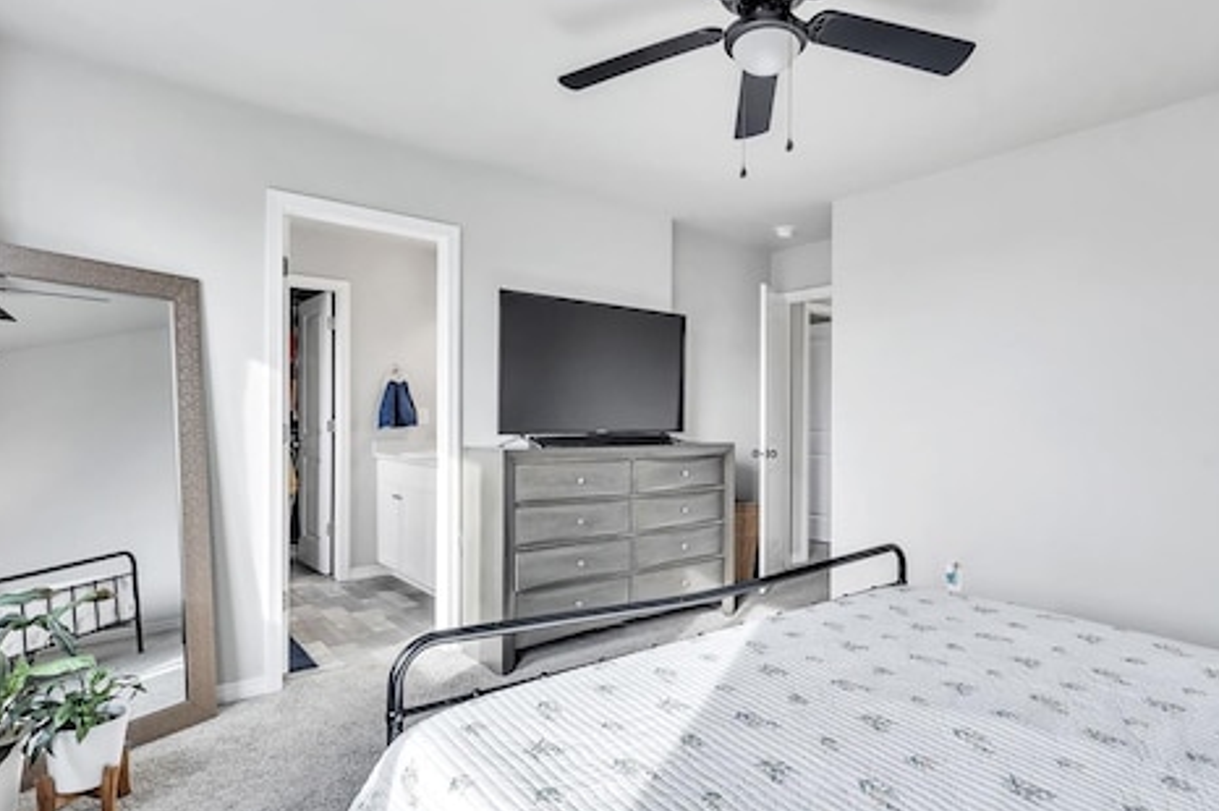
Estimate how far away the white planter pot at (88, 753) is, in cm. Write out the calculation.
Edges: (46, 768), (126, 743)
Physical span ≈ 24.2 cm
Span in pixels = √((126 − 46)² + (768 − 743)²) = 84 px
Focal length ≈ 680 px
Distance = focal length × physical span / span in pixels = 680 × 24.2 / 84 = 195.9 cm
